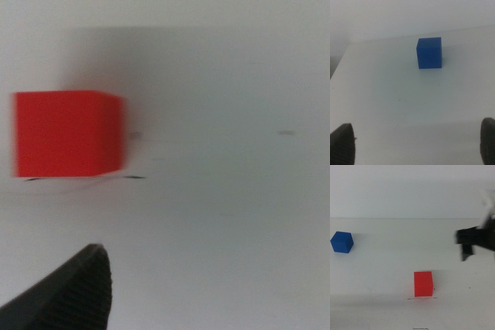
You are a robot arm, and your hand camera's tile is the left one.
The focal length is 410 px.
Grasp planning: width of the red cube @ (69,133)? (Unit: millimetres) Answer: 48
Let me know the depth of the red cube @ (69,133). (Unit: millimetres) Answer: 234
